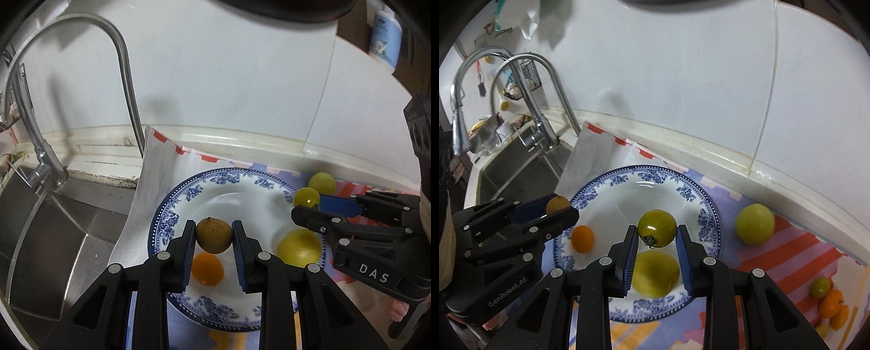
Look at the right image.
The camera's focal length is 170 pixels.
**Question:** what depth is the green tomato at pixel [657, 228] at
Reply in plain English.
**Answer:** The estimated depth of the green tomato at pixel [657, 228] from the camera is 4 inches.

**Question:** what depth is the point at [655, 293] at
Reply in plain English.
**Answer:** The estimated depth of the point at [655, 293] from the camera is 5 inches.

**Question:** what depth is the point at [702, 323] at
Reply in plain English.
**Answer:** The estimated depth of the point at [702, 323] from the camera is 5 inches.

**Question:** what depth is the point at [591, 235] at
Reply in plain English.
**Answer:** The estimated depth of the point at [591, 235] from the camera is 7 inches.

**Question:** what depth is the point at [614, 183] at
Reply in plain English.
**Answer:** The estimated depth of the point at [614, 183] from the camera is 10 inches.

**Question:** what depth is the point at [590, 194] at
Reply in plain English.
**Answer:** The estimated depth of the point at [590, 194] from the camera is 9 inches.

